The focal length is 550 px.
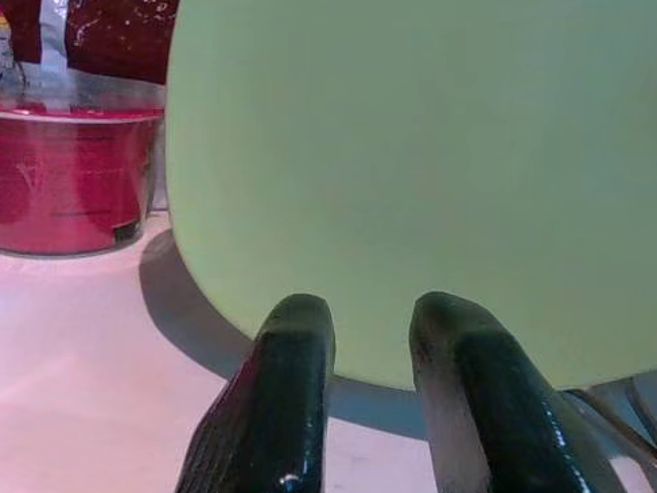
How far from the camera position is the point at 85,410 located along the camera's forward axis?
190 mm

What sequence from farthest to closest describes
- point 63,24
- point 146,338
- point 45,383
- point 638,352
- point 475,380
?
point 63,24
point 146,338
point 45,383
point 638,352
point 475,380

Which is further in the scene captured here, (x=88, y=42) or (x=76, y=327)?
(x=88, y=42)

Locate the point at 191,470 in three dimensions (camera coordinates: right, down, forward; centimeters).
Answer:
(-1.6, 2.7, 6.3)

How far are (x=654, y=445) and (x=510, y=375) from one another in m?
0.197

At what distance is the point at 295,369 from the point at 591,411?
0.208 meters

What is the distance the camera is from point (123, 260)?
333 millimetres

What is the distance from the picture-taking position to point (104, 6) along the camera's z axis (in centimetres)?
39.6

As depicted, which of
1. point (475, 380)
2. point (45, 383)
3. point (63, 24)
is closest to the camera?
point (475, 380)

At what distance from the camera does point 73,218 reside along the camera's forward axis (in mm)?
321

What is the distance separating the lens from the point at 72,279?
0.982 ft

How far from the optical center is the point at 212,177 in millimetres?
220

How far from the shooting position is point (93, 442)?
175 millimetres

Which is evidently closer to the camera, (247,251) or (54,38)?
(247,251)

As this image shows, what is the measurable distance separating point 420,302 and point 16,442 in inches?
5.77

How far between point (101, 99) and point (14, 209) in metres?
0.109

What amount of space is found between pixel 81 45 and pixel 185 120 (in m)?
0.228

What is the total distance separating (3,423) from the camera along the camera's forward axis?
178 mm

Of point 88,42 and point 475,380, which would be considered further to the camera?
point 88,42

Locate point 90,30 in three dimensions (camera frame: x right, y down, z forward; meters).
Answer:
(-0.170, -0.155, 0.393)

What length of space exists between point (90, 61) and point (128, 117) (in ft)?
0.376

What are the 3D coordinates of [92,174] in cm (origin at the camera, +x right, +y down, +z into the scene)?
(-13.8, -4.2, 31.8)

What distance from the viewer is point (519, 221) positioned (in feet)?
0.582
